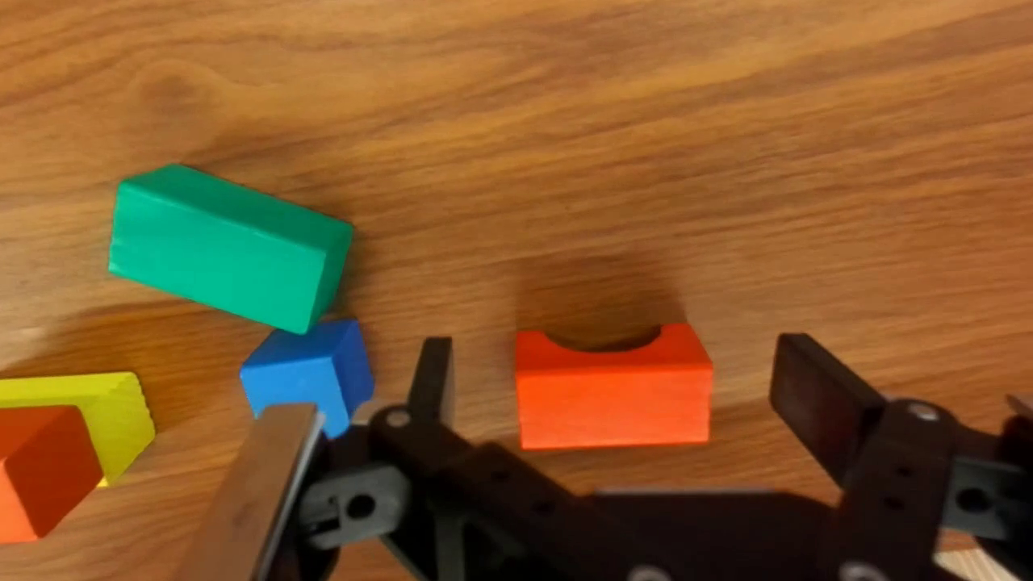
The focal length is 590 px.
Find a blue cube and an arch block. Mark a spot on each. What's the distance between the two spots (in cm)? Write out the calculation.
Blue cube: pixel (311, 367), depth ≈ 18.3 cm
Arch block: pixel (613, 404), depth ≈ 18.5 cm
Gap across the image ≈ 9.4 cm
Depth gap = 18.5 − 18.3 = 0.2 cm
Straight-line distance = √(gap across the image² + depth gap²) = √(9.4² + 0.2²) = 9.4 cm
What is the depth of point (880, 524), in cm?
7.8
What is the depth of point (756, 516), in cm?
8.8
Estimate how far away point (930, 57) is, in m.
0.17
